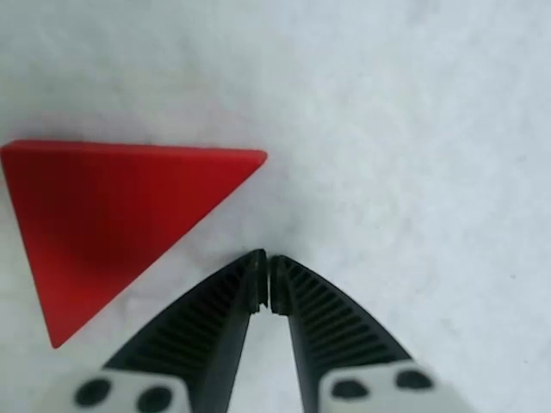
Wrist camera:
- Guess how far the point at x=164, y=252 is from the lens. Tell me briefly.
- Close to 107 mm.
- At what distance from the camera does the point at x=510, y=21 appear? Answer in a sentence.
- It's 86 mm away.
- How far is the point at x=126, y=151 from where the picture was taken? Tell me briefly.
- Looks like 97 mm.
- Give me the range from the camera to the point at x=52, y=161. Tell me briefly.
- 97 mm or so.
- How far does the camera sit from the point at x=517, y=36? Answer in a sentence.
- The depth is 88 mm.
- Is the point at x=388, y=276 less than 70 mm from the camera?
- No
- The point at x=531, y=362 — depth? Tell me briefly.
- Looks like 127 mm.
